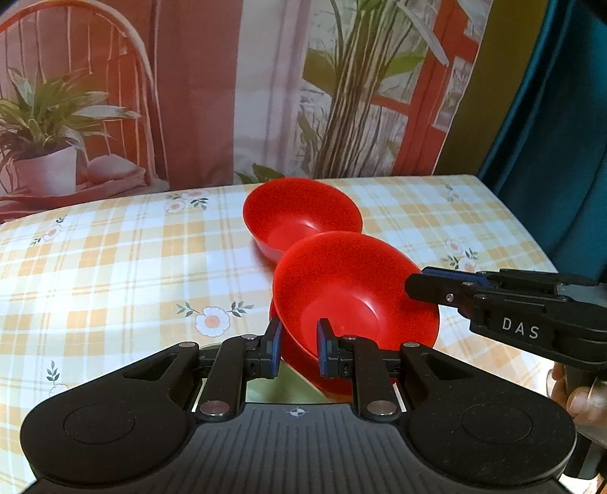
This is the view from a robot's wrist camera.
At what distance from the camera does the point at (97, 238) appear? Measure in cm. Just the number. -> 28
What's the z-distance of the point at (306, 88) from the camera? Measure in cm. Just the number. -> 37
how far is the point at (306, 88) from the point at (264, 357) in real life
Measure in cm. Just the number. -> 39
